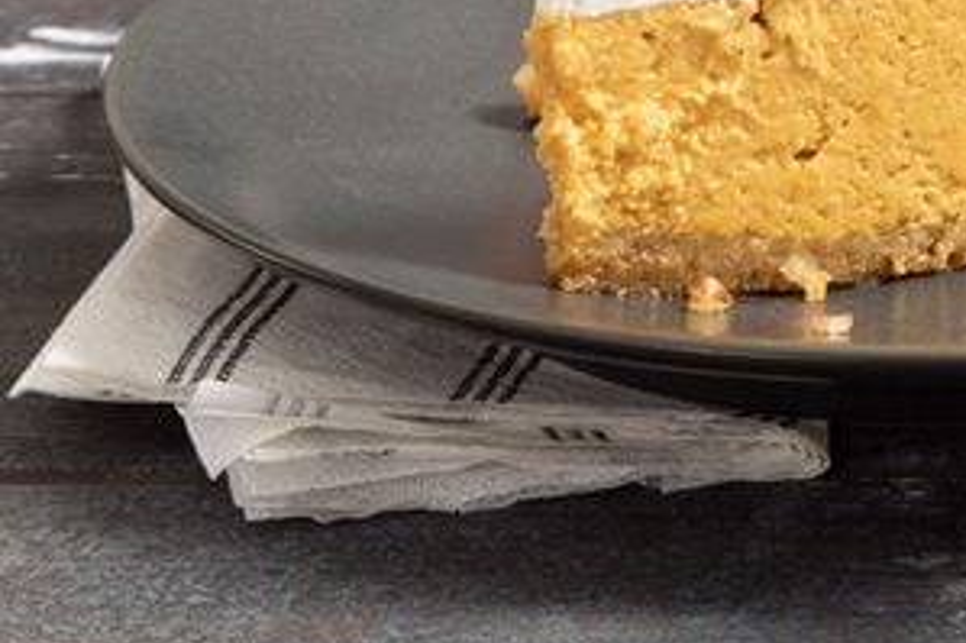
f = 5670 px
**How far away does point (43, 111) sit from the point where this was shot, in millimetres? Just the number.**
835

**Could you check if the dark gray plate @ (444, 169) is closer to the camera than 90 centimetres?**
yep

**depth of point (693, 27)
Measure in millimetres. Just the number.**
728

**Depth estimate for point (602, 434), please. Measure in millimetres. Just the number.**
712

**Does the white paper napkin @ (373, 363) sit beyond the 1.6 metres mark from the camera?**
nope

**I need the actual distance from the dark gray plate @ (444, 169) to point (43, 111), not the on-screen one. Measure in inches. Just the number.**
4

